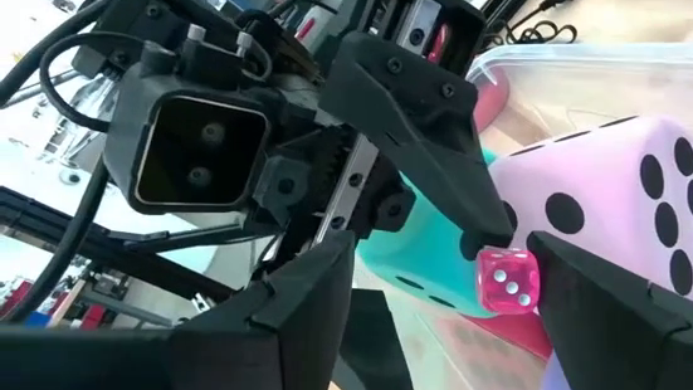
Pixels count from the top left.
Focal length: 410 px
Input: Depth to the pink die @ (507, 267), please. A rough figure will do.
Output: About 10 cm
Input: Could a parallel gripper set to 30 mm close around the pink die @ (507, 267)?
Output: Yes
